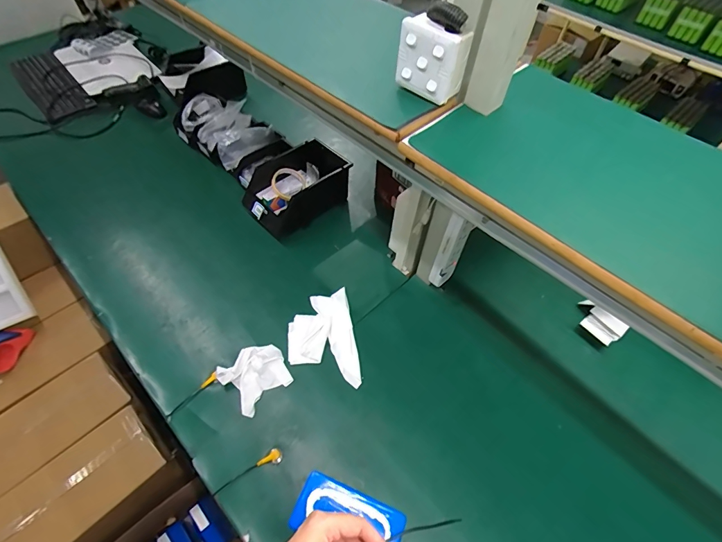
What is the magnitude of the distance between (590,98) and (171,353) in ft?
2.826

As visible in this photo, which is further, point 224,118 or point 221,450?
point 224,118

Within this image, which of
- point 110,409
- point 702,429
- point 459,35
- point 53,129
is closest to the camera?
point 459,35

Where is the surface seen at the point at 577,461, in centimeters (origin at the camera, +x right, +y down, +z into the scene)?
(39.0, 34.4, 69.7)

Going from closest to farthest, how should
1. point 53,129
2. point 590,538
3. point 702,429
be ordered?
point 590,538 → point 702,429 → point 53,129

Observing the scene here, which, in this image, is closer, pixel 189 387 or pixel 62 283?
pixel 189 387

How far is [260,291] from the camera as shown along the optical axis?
89.1 cm

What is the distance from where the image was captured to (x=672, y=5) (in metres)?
2.054

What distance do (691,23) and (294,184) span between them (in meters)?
2.318

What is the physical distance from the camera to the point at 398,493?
2.231ft

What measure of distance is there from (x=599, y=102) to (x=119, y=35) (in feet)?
6.087

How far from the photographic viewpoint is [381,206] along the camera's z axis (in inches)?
42.16

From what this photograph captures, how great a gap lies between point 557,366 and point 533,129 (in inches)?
20.64

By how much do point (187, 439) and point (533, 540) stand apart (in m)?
0.621

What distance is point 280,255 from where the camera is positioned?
95.4cm

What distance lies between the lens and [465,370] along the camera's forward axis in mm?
782

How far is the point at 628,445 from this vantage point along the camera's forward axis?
0.742m

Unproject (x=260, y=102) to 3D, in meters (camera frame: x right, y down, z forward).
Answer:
(-0.308, -0.513, 1.180)

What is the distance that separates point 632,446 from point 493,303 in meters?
0.371

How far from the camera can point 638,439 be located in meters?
0.763

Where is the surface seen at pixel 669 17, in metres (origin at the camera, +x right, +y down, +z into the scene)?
(1.654, -1.357, 2.071)

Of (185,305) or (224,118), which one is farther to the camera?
(224,118)

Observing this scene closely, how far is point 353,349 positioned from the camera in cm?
81.2
